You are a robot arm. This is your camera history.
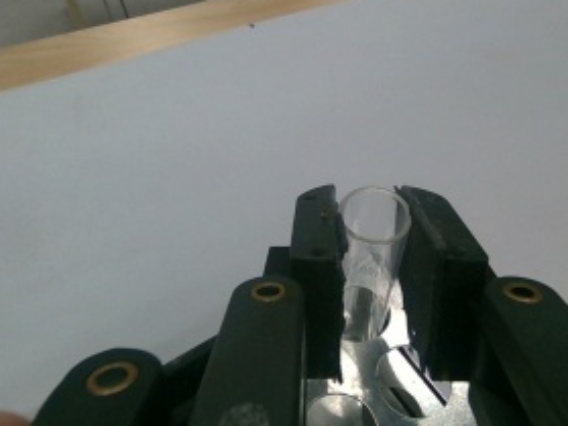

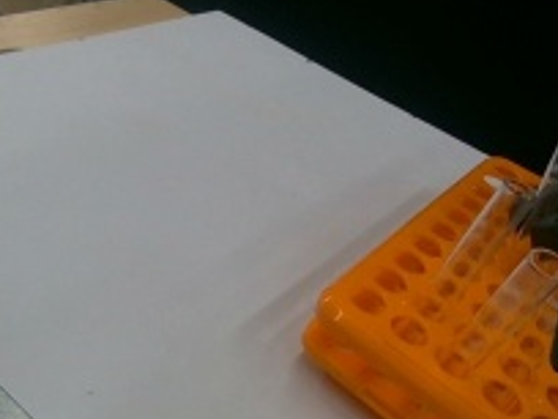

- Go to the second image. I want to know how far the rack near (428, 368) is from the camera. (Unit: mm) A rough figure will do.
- I'd say 254 millimeters.
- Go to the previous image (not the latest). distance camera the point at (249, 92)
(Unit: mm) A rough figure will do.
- Close to 310 millimeters.
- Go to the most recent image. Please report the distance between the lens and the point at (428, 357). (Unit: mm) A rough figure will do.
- Around 259 millimeters.
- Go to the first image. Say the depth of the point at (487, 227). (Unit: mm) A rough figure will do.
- Approximately 228 millimeters.
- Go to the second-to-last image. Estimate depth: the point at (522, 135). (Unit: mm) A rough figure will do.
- About 276 millimeters.
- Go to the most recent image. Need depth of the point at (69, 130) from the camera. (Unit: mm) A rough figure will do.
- Roughly 400 millimeters from the viewpoint.
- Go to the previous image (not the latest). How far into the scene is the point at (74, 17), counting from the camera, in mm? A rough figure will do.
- About 1445 millimeters from the camera.
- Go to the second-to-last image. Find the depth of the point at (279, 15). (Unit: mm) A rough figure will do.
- Somewhere near 421 millimeters.
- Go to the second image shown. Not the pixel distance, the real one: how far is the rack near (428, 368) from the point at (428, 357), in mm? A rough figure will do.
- Roughly 6 millimeters in a straight line.
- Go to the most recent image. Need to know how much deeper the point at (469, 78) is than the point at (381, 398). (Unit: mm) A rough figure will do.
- 891 millimeters behind.
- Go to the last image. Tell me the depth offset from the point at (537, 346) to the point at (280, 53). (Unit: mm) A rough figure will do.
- Something like 328 millimeters.
